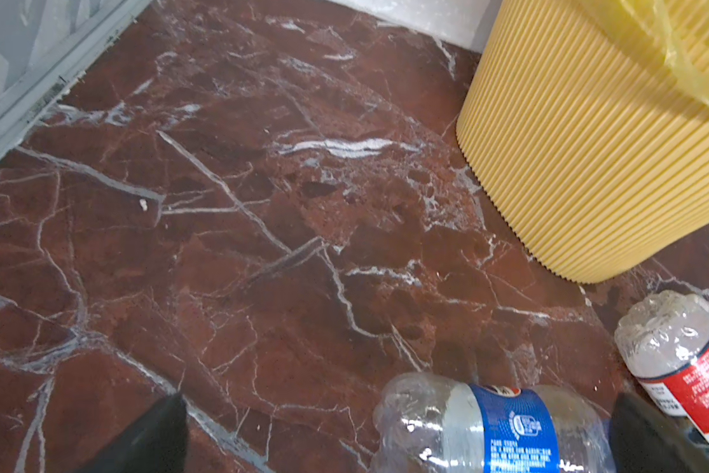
(1) Left/right offset of the blue-capped bottle with respect to the end effector (inches)?
Solution: right by 1.7
(2) Tool tip moves 2 in along its heading. Still short of the blue-capped bottle afterwards? (yes/no)
Solution: yes
(3) From the camera's perspective on the wrist, up or down to point at the blue-capped bottle?
Solution: down
